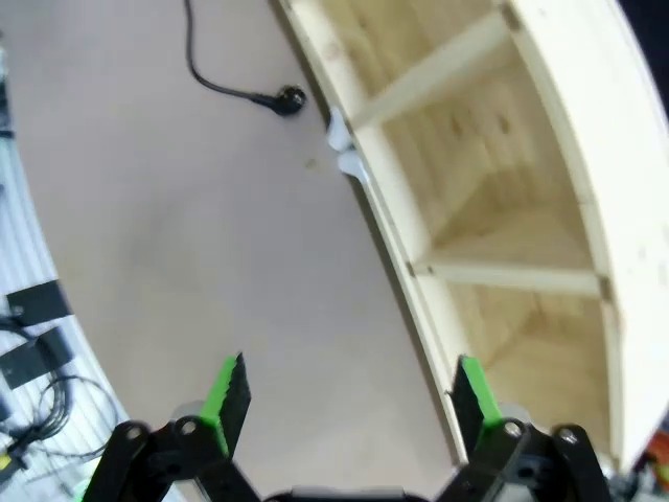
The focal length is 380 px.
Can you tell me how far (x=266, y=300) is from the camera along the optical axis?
47.0cm

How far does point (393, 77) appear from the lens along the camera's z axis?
0.448 m

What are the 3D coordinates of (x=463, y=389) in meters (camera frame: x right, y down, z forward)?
(0.045, 0.045, 0.121)

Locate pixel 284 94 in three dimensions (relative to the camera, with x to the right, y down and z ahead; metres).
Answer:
(-0.062, -0.203, 0.435)

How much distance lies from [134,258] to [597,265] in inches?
18.26

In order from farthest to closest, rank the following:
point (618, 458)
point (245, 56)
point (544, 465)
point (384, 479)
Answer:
point (384, 479)
point (245, 56)
point (618, 458)
point (544, 465)

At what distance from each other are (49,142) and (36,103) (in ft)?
0.217

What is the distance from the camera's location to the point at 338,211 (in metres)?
0.500

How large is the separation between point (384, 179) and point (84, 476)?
68.7 centimetres

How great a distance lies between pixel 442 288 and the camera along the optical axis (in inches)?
18.90

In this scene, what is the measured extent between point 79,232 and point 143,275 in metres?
0.099

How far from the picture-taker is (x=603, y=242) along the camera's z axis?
0.208m

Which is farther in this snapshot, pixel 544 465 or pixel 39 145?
pixel 39 145

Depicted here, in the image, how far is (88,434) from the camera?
19.46 inches

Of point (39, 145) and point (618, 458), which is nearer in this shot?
point (618, 458)

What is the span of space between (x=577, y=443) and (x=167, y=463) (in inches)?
4.37

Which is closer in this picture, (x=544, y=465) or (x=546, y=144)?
(x=544, y=465)

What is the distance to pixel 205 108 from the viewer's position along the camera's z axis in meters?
0.435

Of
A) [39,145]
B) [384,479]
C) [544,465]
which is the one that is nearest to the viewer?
[544,465]

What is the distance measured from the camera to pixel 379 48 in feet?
1.447

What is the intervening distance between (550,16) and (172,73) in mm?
428

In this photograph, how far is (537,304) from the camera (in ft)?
1.776

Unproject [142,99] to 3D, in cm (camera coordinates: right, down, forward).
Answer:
(-24.2, -20.1, 40.5)
